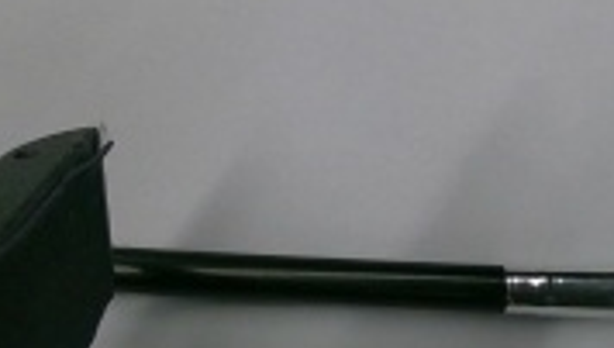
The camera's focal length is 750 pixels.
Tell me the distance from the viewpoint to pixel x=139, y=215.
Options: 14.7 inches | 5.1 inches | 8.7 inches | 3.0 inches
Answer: 5.1 inches
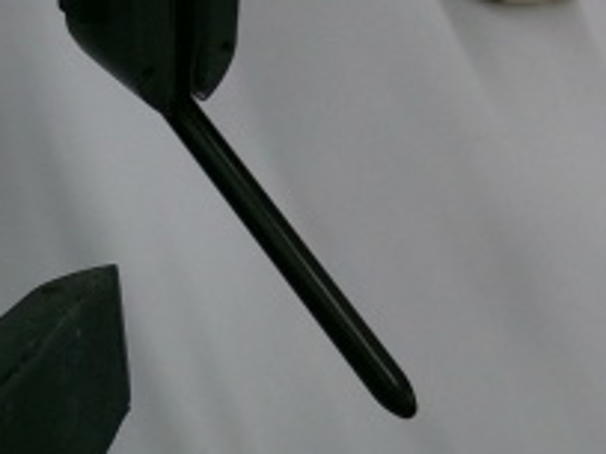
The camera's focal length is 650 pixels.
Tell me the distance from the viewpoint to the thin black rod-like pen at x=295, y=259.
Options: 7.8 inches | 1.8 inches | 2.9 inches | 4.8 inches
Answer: 4.8 inches
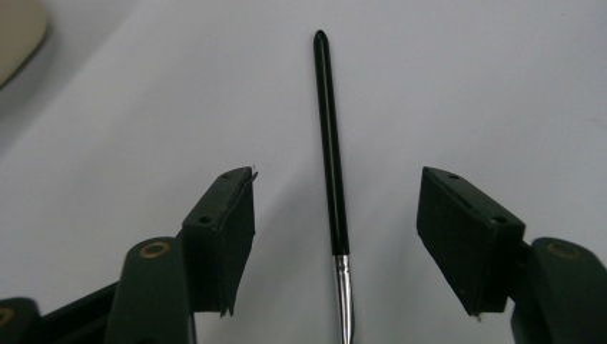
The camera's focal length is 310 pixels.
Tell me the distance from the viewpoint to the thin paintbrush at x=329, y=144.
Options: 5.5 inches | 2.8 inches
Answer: 5.5 inches
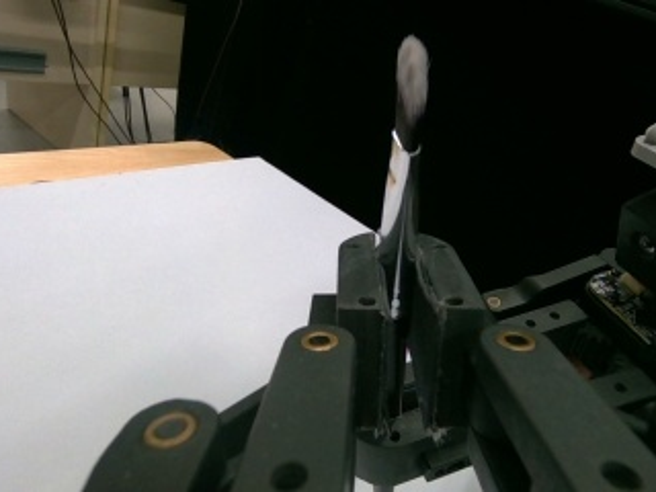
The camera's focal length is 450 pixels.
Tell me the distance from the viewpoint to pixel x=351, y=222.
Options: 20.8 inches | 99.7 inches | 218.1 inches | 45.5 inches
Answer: 20.8 inches
